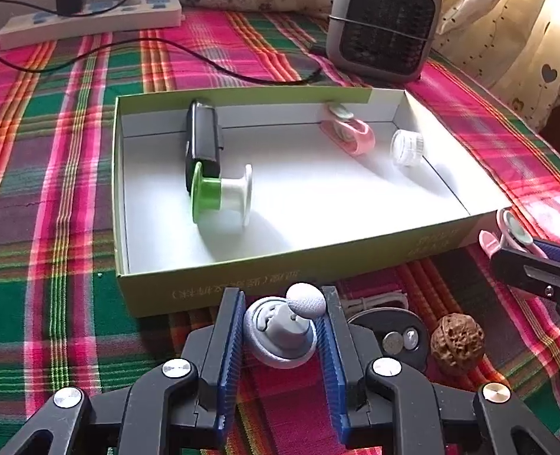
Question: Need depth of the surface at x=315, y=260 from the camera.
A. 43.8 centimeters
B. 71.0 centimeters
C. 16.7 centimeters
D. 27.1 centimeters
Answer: C

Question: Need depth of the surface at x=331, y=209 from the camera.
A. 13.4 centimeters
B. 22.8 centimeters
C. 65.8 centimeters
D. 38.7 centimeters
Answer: B

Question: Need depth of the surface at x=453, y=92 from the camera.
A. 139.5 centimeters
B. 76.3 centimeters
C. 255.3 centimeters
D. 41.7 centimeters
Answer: D

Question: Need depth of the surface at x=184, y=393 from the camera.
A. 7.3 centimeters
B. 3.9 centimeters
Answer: A

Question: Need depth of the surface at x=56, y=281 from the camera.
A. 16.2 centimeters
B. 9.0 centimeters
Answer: A

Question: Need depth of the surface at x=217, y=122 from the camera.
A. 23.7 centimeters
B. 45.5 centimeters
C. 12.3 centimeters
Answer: A

